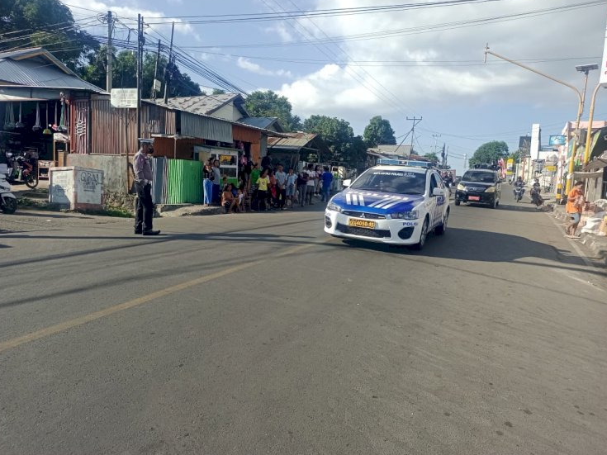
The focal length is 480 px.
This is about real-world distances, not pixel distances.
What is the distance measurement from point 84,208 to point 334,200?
8.52 meters

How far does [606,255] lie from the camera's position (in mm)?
9866

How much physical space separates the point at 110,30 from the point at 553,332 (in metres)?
24.9

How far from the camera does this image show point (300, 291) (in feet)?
19.5

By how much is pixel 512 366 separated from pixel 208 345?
259 centimetres

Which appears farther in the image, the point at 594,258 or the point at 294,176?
the point at 294,176

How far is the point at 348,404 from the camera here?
323cm

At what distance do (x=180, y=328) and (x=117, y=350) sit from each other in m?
0.67

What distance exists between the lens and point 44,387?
3.18 m

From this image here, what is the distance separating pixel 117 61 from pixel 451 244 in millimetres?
35028

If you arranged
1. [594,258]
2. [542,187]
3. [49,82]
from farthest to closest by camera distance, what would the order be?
[542,187], [49,82], [594,258]

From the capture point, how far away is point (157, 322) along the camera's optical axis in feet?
14.8

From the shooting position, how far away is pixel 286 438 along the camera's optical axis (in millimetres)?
2788

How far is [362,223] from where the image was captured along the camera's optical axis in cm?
860

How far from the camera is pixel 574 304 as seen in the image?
20.8ft

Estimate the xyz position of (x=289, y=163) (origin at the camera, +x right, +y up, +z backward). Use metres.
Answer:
(-0.86, 3.95, -29.29)

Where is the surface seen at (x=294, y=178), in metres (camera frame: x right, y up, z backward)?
(-0.37, 1.99, -19.53)

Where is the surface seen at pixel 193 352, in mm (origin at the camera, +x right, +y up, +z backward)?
(-895, -1016, -3893)

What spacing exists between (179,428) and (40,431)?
0.77 meters

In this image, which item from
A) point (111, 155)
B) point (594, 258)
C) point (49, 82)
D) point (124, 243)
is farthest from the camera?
point (49, 82)

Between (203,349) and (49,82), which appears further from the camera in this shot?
(49,82)

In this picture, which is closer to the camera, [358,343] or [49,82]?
[358,343]

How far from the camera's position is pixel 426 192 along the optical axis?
9.61 metres
